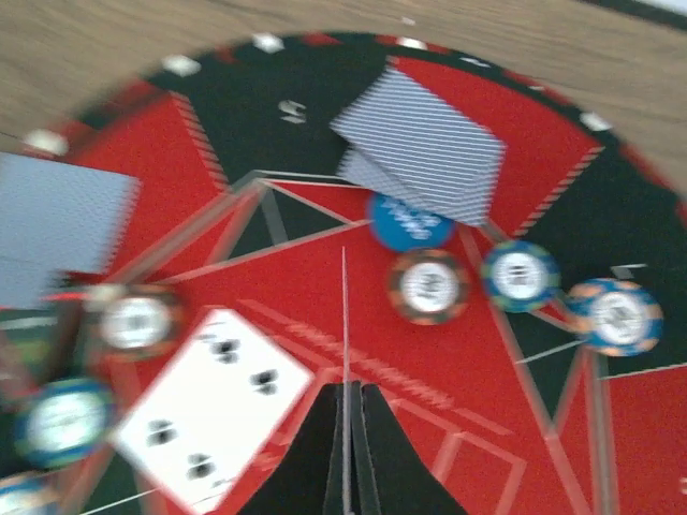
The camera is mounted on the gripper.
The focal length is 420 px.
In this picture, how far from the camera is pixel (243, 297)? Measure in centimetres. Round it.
23 centimetres
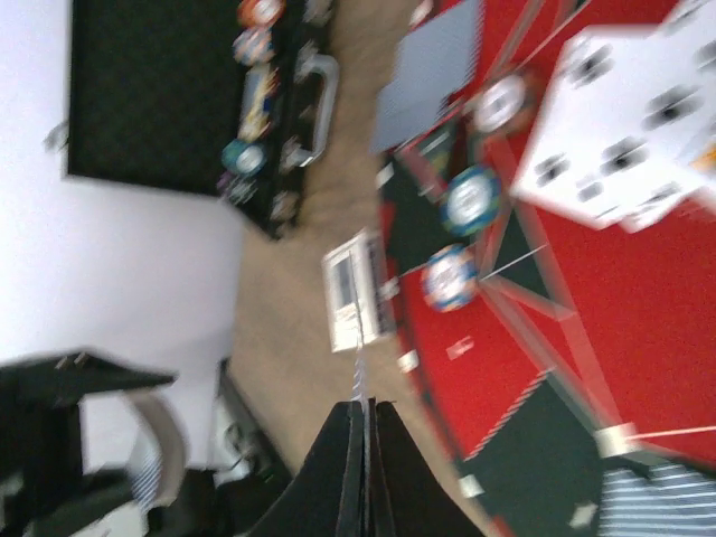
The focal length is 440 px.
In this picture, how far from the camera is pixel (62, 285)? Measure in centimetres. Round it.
62 centimetres
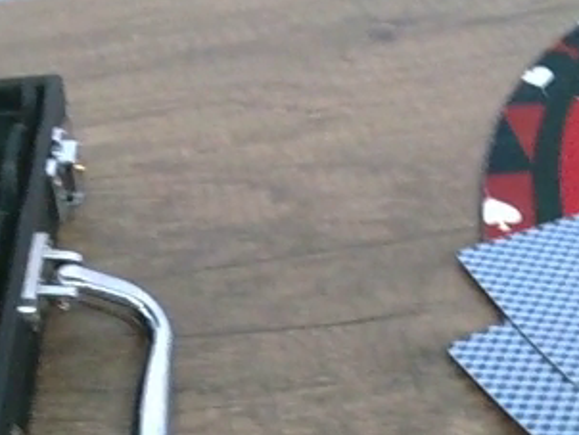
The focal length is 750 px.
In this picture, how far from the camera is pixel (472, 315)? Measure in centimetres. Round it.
24 centimetres
